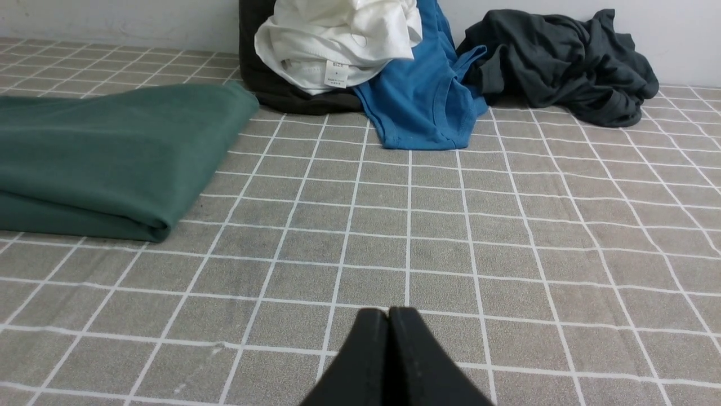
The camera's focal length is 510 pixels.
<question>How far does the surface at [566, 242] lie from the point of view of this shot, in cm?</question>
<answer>38.5</answer>
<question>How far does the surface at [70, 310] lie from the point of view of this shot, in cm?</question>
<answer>30.2</answer>
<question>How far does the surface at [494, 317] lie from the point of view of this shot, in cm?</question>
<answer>31.5</answer>
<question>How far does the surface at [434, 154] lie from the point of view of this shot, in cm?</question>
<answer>49.6</answer>
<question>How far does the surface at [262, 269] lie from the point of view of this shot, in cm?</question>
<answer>34.1</answer>
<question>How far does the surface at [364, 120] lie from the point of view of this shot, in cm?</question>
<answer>55.6</answer>
